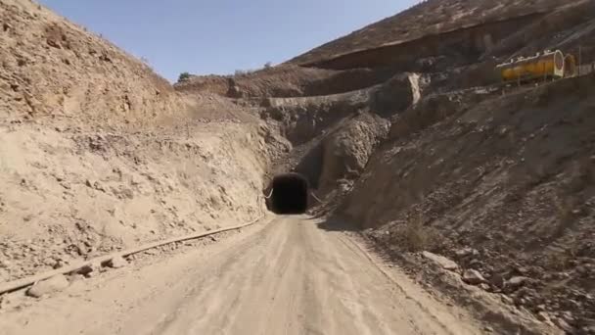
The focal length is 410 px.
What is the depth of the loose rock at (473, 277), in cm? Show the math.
Edge pixels: (462, 274), (485, 280)
Actual size ≈ 39.8 cm
Size in the image = sqrt((485 - 462)^2 + (280 - 274)^2) = 24 px
Distance from the camera = focal length * actual size / size in the image = 410 * 39.8 / 24 = 679.9 cm
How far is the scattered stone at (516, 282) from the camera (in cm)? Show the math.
Edge pixels: (504, 284), (529, 278)
Actual size ≈ 38.3 cm
Size in the image = sqrt((529 - 504)^2 + (284 - 278)^2) = 26 px
Distance from the camera = focal length * actual size / size in the image = 410 * 38.3 / 26 = 604.0 cm
